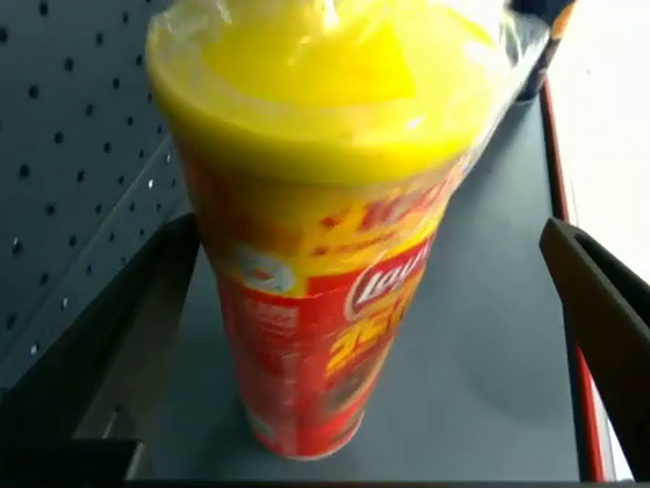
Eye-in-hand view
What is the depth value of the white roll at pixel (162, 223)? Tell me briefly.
I don't see any white roll in this image.
